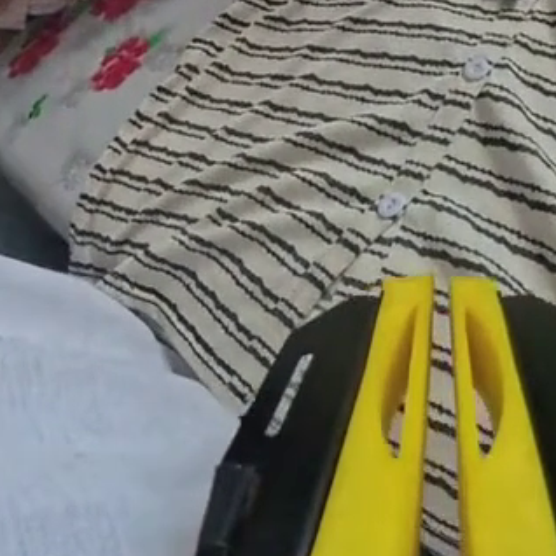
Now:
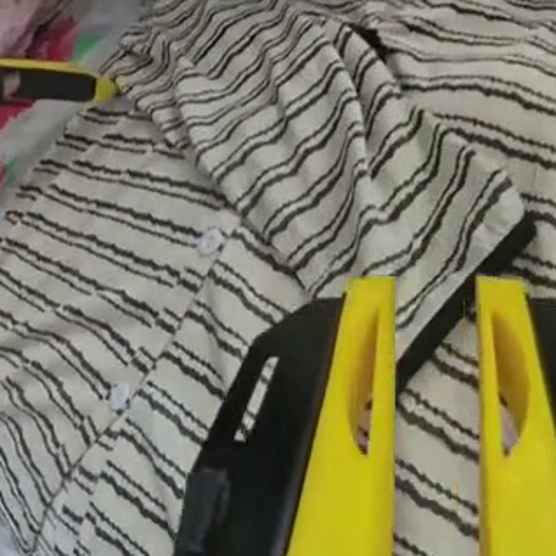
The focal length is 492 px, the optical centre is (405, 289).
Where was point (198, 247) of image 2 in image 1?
[464, 73]
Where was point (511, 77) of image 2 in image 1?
out of view
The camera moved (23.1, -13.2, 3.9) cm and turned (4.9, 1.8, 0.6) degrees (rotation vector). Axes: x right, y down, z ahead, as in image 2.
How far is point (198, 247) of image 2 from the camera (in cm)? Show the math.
Same point in image 1: (464, 73)
Lens distortion: too large to triangulate
Depth ≈ 42.8 cm
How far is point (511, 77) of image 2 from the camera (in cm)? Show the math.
Same point in image 1: out of view, so can't triangulate
Depth ≈ 38.4 cm
